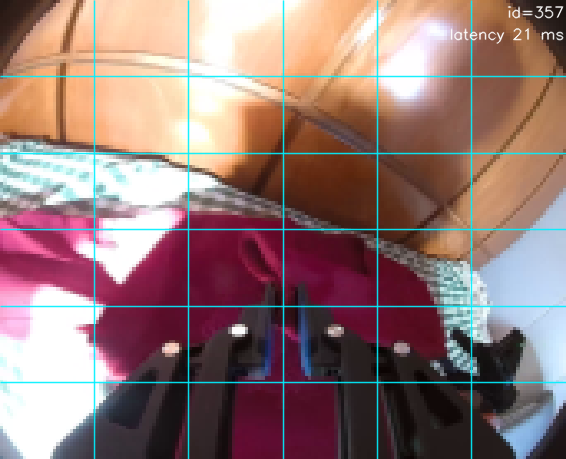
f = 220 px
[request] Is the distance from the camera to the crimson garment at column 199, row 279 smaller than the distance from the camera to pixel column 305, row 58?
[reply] yes
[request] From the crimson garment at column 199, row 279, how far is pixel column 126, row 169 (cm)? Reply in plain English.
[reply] Straight-line distance, the crimson garment at column 199, row 279 to pixel column 126, row 169: 18.0 centimetres.
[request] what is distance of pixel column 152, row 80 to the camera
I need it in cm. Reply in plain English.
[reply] The z-distance from the camera to pixel column 152, row 80 is 19.0 centimetres.
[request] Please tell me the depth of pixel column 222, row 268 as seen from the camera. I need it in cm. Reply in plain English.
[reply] Pixel column 222, row 268 appears at a camera distance of 17.9 centimetres.
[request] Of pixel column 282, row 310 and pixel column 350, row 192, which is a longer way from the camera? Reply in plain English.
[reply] Of pixel column 282, row 310 and pixel column 350, row 192, the one farther from the camera is pixel column 350, row 192.
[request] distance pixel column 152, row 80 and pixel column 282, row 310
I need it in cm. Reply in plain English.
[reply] From pixel column 152, row 80 to pixel column 282, row 310 it is 30.6 centimetres.
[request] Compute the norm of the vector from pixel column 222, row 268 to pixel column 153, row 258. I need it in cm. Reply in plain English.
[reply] Between pixel column 222, row 268 and pixel column 153, row 258, the distance is 6.2 centimetres.
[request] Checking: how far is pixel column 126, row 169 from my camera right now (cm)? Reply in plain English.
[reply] The camera sees pixel column 126, row 169 at a depth of 21.1 centimetres.
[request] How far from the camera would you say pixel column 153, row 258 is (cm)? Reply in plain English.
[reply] Pixel column 153, row 258 has a depth from the camera of 15.9 centimetres.
